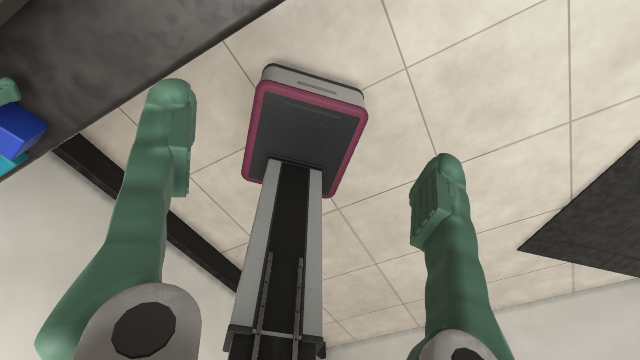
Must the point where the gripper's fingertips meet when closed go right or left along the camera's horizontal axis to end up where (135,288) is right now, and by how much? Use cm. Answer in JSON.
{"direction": "left", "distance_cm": 3.2}

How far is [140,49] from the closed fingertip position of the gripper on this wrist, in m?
0.364

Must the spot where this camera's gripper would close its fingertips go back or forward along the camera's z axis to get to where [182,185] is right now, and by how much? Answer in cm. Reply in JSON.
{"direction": "back", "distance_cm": 3.5}

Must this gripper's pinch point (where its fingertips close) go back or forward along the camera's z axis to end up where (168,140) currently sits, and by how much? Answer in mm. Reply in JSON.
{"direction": "back", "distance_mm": 43}

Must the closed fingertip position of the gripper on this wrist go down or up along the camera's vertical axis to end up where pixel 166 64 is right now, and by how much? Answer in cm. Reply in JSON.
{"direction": "up", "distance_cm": 13.5}

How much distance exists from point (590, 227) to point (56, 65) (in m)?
2.284

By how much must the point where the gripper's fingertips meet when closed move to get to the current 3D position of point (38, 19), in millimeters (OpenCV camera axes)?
(-333, -176, 223)

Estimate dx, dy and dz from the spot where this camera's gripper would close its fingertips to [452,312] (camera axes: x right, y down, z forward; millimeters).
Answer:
(37, 50, -57)

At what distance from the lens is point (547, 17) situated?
3.393 feet

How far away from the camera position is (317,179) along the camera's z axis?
1.081m

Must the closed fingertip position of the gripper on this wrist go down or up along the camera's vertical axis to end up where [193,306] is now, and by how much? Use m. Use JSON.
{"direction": "down", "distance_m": 0.039}

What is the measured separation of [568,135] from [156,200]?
170.0 cm

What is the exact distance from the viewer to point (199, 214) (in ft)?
5.370

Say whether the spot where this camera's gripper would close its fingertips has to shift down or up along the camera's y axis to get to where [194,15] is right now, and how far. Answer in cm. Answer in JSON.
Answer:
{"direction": "up", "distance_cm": 17.9}

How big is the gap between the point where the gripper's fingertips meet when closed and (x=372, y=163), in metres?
1.312

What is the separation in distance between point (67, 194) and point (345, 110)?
1176 mm

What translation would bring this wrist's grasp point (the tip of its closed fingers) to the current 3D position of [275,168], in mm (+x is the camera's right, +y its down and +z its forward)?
(-154, -25, 922)

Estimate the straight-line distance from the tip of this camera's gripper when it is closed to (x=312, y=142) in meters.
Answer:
0.941

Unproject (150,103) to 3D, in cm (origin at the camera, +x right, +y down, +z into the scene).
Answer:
(-5.8, -2.6, 10.3)

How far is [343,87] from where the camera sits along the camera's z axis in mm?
1097
